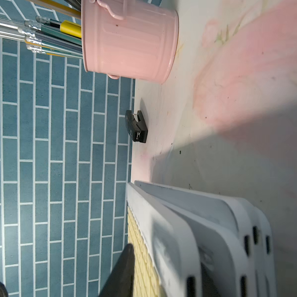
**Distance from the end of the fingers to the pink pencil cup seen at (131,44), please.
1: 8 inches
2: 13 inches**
1

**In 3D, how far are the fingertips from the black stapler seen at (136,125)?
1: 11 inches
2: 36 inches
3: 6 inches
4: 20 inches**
1

